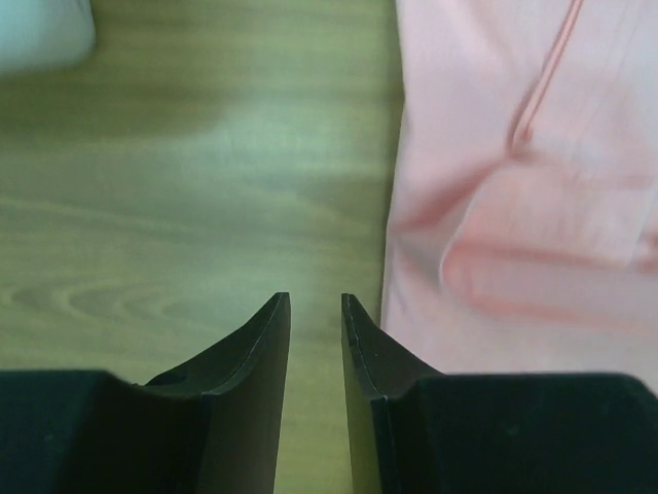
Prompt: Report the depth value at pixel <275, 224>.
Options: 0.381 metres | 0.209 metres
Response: 0.209 metres

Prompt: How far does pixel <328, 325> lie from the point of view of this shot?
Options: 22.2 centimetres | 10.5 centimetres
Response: 22.2 centimetres

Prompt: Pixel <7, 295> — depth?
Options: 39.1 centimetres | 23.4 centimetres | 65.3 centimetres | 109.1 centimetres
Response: 23.4 centimetres

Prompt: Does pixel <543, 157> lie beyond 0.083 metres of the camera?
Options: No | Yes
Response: Yes

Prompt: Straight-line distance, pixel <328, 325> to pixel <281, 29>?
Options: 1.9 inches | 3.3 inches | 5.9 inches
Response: 5.9 inches

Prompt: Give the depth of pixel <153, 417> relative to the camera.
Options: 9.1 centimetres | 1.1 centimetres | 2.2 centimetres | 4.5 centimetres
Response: 4.5 centimetres

